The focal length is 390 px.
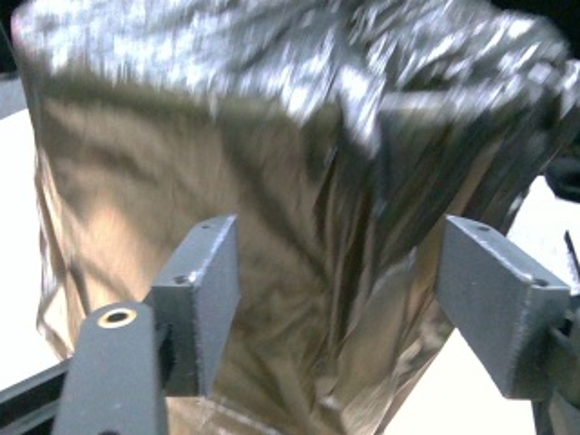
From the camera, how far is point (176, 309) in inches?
2.78

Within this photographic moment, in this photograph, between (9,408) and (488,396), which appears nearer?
(9,408)

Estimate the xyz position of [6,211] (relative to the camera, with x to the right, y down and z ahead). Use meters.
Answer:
(-0.259, -0.006, 0.368)

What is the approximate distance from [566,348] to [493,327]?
17mm

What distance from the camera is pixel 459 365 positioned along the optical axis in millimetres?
263

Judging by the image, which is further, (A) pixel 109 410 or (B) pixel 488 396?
(B) pixel 488 396

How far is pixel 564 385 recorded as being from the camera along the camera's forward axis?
63mm

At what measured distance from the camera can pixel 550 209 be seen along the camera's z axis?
1535 mm

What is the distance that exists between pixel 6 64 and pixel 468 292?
2914 millimetres

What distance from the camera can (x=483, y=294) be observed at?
8.3 centimetres

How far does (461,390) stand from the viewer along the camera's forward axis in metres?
0.249

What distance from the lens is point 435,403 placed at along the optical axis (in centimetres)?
24.2

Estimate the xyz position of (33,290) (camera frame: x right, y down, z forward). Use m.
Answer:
(-0.190, 0.054, 0.297)

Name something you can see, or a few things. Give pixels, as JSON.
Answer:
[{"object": "shiny bag", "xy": [301, 182]}]

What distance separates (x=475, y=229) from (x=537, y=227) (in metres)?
1.614

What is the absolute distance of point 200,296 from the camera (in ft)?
0.238

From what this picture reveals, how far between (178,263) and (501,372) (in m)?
0.067

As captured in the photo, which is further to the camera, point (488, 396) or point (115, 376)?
point (488, 396)
